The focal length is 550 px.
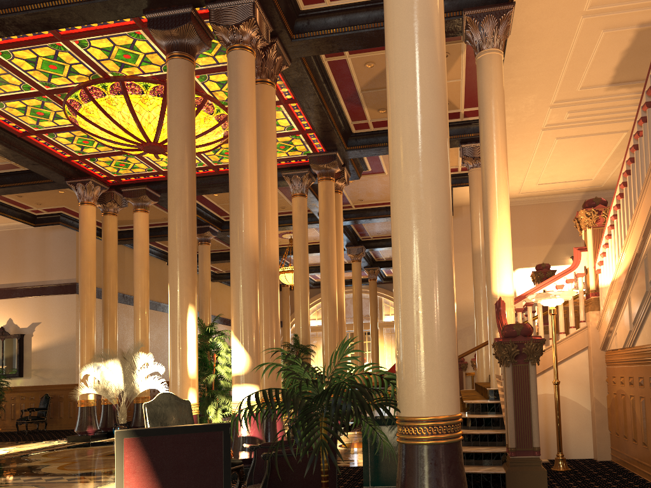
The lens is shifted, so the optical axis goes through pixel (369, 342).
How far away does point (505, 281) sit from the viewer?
7.09 meters

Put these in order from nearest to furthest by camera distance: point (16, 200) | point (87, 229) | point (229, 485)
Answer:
point (229, 485) → point (87, 229) → point (16, 200)

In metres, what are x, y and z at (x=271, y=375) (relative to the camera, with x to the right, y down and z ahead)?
(-1.32, 0.45, 7.52)

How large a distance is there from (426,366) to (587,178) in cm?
1419

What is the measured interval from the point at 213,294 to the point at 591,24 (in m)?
20.7

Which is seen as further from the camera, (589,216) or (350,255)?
(350,255)

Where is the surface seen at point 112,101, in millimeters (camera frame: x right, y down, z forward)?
(-4310, -3995, 9178)

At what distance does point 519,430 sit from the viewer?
5.27 m

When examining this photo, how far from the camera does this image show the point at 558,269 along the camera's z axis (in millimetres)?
16390

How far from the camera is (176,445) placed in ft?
10.6

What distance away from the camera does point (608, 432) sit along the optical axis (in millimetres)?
6763

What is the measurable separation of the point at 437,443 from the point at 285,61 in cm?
715

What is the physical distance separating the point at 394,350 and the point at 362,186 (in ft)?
47.8

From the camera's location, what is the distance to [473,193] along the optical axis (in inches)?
454

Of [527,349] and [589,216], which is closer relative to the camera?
[527,349]

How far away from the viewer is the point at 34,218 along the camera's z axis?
15863 mm

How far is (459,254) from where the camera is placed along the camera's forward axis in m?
17.1

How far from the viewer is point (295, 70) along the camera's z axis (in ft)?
27.9

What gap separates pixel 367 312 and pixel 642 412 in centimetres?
2351

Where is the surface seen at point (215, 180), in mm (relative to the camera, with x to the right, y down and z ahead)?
(-3759, -3910, 13363)

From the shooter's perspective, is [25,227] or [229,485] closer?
[229,485]

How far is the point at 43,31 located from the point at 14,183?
22.0ft

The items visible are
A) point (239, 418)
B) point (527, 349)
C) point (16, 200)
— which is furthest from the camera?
point (16, 200)
